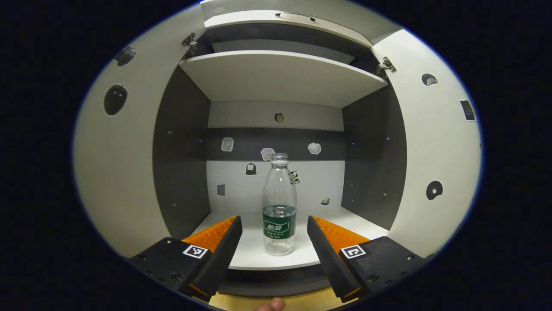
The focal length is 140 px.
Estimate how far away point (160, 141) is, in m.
0.17
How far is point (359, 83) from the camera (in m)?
0.27
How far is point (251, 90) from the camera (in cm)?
36.1
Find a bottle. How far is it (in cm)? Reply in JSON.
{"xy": [279, 205], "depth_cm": 21.3}
